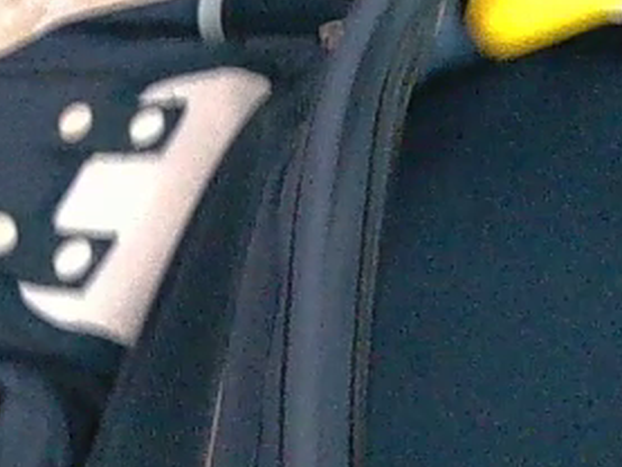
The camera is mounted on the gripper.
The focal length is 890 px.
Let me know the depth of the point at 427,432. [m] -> 0.217 m
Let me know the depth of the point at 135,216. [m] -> 0.294 m
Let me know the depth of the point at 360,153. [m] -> 0.127 m
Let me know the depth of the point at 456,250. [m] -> 0.235 m
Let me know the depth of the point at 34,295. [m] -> 0.284 m
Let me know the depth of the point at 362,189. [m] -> 0.126 m
